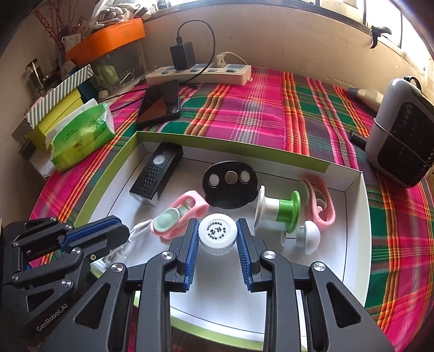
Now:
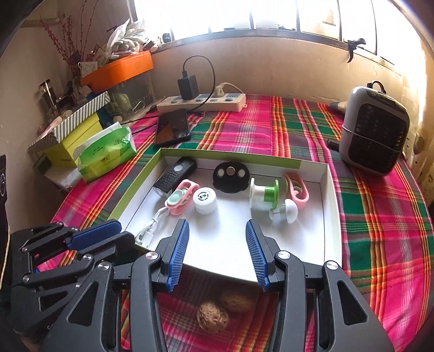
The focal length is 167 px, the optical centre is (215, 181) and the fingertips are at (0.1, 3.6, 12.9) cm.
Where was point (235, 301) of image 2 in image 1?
out of view
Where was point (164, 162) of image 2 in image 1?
[142, 149]
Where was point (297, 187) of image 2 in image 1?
[320, 200]
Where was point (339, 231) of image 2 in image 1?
[369, 263]
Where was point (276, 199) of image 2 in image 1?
[295, 222]
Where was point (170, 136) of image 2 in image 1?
[163, 111]
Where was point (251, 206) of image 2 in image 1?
[256, 222]
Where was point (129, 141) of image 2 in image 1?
[105, 121]
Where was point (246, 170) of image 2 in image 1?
[251, 172]
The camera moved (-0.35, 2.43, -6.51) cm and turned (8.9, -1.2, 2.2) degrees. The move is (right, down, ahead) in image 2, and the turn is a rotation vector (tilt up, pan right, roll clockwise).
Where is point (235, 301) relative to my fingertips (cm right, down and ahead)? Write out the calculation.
Match in image 1: out of view, so can't triangulate
Depth by eye ≈ 10.4 cm
Right of the camera ≈ 1.5 cm
Down from the camera ≈ 9.3 cm
Offset = (right, down, depth) - fingertips = (1.5, 9.3, 10.4) - (0.1, 3.6, 12.9) = (1.4, 5.7, -2.5) cm
Would the fingertips close on that exact spot? no
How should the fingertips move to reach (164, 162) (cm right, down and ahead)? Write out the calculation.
Match in image 1: (142, 149)
Lens distortion: too large to triangulate
Depth by eye ≈ 25.7 cm
Right of the camera ≈ -8.2 cm
Down from the camera ≈ -3.0 cm
Offset = (right, down, depth) - fingertips = (-8.2, -3.0, 25.7) - (0.1, 3.6, 12.9) = (-8.3, -6.6, 12.8) cm
Would the fingertips close on that exact spot? no
